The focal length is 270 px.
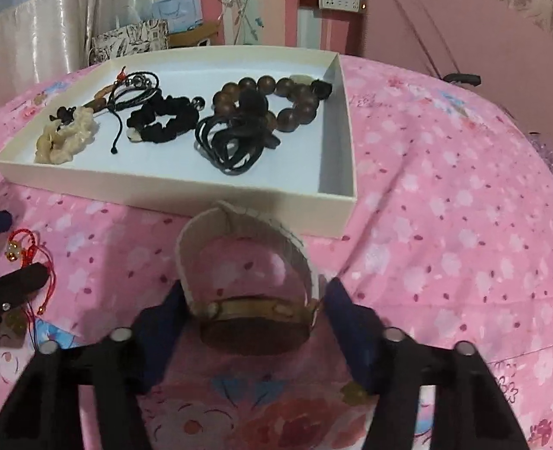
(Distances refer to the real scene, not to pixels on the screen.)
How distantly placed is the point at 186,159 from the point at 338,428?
0.19 metres

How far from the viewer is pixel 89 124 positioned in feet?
0.63

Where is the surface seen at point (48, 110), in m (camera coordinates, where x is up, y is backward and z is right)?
(0.135, -0.208, -0.270)

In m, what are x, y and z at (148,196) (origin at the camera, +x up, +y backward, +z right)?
(0.016, -0.144, -0.075)

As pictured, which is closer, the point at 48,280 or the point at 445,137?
the point at 48,280

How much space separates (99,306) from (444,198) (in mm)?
228

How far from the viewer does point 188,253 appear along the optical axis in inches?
5.01

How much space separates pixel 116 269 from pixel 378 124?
229mm

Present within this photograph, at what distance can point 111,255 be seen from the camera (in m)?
0.14

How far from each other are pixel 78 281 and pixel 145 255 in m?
0.05

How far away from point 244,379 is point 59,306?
112 millimetres

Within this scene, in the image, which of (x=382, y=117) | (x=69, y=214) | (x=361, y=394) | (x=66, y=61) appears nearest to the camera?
(x=361, y=394)

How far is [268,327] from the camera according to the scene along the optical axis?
0.09 metres

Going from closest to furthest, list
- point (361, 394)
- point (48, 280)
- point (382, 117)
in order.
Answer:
point (361, 394)
point (48, 280)
point (382, 117)

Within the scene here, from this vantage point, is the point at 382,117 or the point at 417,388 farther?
the point at 382,117

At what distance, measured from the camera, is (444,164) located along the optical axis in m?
0.18

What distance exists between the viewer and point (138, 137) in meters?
0.20

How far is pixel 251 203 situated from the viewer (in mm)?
132

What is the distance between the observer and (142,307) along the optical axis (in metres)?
0.12

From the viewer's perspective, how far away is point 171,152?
191mm

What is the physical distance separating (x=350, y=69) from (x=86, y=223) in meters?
0.34

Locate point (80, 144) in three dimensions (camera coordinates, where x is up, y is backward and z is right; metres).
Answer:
(0.072, -0.186, -0.177)

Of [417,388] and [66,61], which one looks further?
[66,61]
